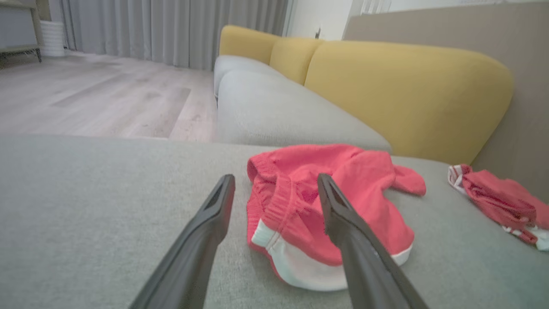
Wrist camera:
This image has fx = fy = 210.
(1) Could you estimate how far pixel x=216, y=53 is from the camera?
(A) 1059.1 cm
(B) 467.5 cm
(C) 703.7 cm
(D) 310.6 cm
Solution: D
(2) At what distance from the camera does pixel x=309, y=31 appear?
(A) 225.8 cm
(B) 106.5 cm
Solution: A
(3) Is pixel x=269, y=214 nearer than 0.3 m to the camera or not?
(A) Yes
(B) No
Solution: A
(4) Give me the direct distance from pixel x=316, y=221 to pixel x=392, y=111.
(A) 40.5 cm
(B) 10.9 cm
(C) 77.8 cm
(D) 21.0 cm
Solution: C
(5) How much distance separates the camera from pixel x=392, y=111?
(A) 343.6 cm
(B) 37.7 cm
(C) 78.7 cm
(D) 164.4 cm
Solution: C
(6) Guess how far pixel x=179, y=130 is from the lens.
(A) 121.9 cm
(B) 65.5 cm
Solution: A
